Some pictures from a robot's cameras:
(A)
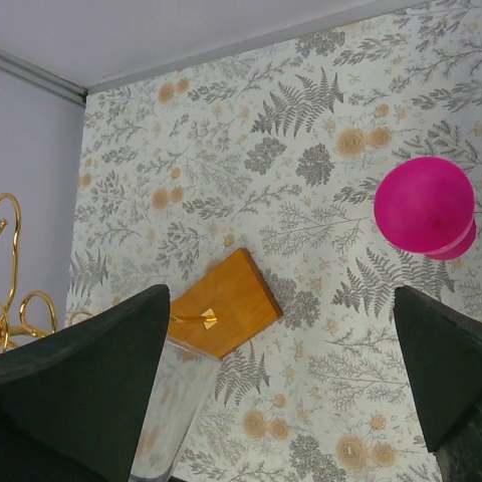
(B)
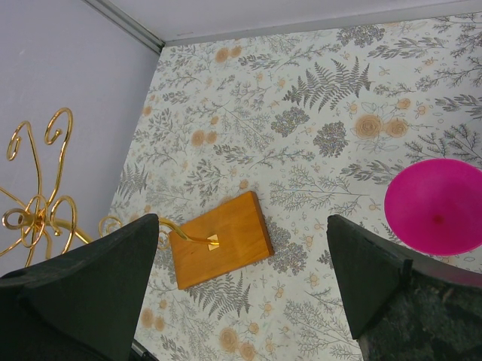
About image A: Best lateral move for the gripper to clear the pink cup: left.
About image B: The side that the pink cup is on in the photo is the right.
